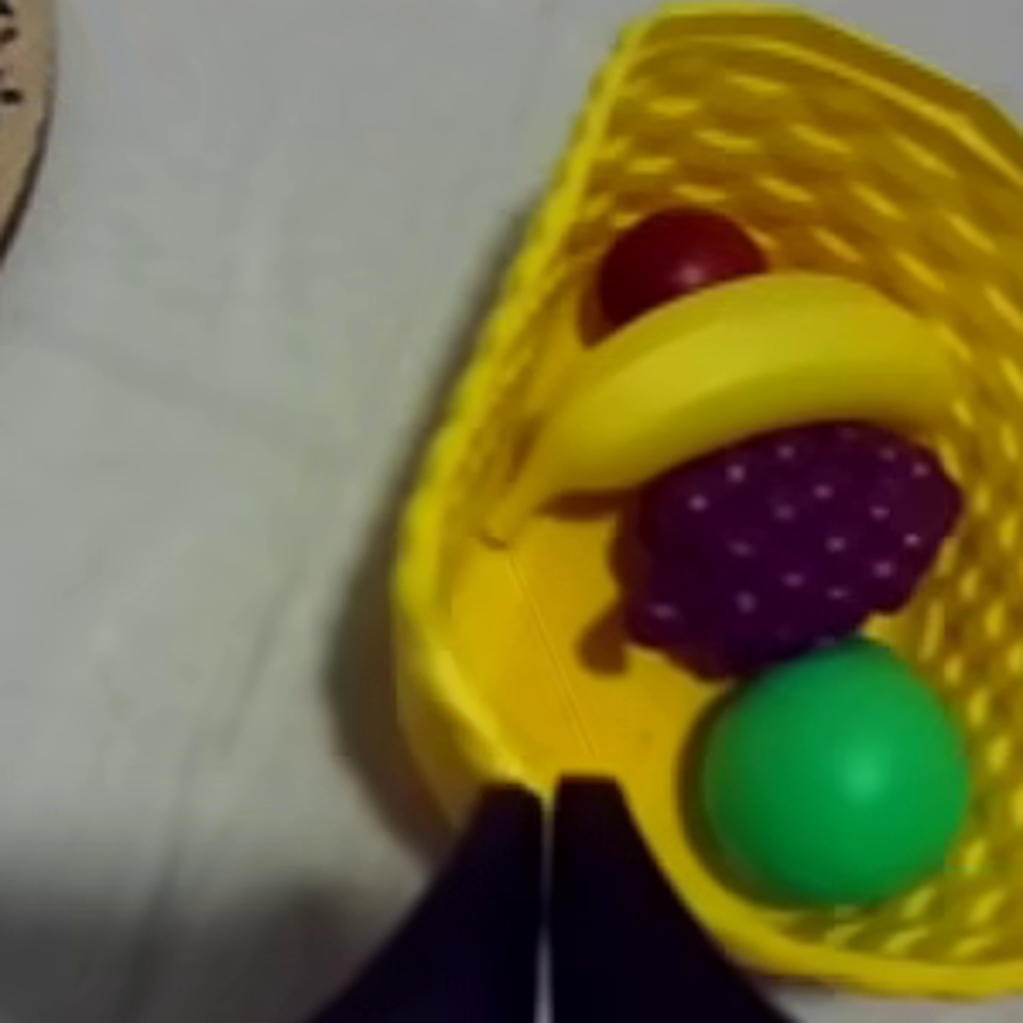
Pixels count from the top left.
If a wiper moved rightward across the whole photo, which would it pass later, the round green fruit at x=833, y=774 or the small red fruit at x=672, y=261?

the round green fruit

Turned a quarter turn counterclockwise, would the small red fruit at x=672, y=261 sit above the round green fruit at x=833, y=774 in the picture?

no

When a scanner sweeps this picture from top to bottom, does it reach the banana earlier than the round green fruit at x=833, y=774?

yes

